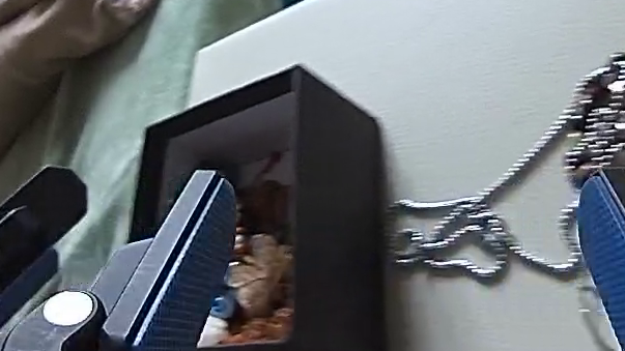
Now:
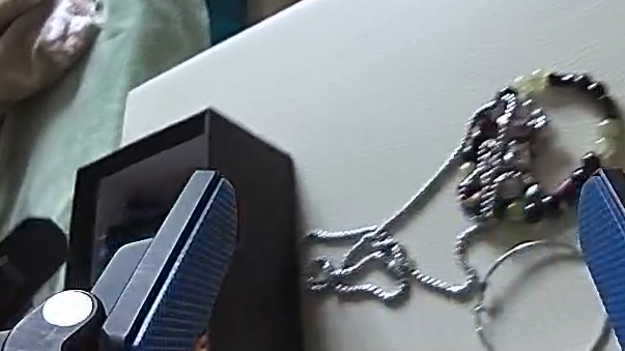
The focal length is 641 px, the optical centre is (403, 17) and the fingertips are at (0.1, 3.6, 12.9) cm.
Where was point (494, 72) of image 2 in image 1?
[603, 39]
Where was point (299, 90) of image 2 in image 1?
[384, 52]
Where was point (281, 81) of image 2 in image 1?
[364, 43]
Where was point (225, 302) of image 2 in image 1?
[301, 276]
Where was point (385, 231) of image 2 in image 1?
[483, 202]
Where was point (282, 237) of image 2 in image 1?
[365, 207]
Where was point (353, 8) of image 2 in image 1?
out of view
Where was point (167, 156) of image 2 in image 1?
[243, 117]
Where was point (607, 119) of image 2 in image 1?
out of view
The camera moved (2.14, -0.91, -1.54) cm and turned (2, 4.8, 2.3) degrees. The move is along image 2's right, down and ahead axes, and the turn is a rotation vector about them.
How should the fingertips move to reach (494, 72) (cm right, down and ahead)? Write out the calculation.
Match in image 1: (603, 39)
Lens distortion: too large to triangulate
Depth by eye ≈ 27.1 cm
Right of the camera = (x - centre x) × depth / focal length = (494 - 403) × 27.1 / 641 = 3.8 cm
Down from the camera = (y - centre y) × depth / focal length = (72 - 17) × 27.1 / 641 = 2.3 cm
From the fingertips = (right, down, depth) - fingertips = (3.8, 2.3, 27.1) - (0.1, 3.6, 12.9) = (3.7, -1.3, 14.2) cm
Is that point where the fingertips would close? no
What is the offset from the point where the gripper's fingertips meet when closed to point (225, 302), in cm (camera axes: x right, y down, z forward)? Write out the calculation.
Match in image 1: (301, 276)
Lens distortion: too large to triangulate
Depth by eye ≈ 21.9 cm
Right of the camera ≈ -6.7 cm
Down from the camera ≈ 10.8 cm
From the fingertips = (right, down, depth) - fingertips = (-6.7, 10.8, 21.9) - (0.1, 3.6, 12.9) = (-6.8, 7.2, 9.0) cm
Is that point where the fingertips would close? no
